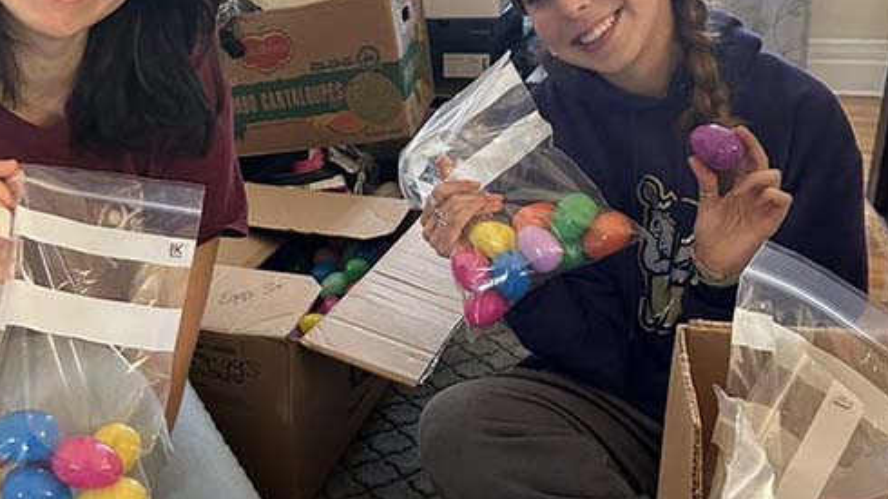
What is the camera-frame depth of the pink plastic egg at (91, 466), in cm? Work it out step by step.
Edge pixels: (51, 462), (122, 462)
True span across the view ~ 6.1 cm
Span in pixels = 122 - 51 = 71 px
Focal length ~ 1000 px
Distance from the camera = focal length * true span / span in pixels = 1000 * 6.1 / 71 = 85.9 cm
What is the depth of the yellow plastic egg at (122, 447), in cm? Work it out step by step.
Edge pixels: (103, 426), (136, 466)
True span across the view ~ 4.6 cm
Span in pixels = sqrt((136 - 103)**2 + (466 - 426)**2) = 52 px
Distance from the camera = focal length * true span / span in pixels = 1000 * 4.6 / 52 = 88.5 cm
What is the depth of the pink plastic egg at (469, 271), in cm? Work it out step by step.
Edge pixels: (465, 245), (465, 290)
True span across the view ~ 4.9 cm
Span in pixels = 290 - 245 = 45 px
Distance from the camera = focal length * true span / span in pixels = 1000 * 4.9 / 45 = 108.9 cm
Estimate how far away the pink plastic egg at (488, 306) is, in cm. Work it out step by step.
Edge pixels: (463, 307), (509, 307)
True span across the view ~ 5.1 cm
Span in pixels = 509 - 463 = 46 px
Distance from the camera = focal length * true span / span in pixels = 1000 * 5.1 / 46 = 110.9 cm
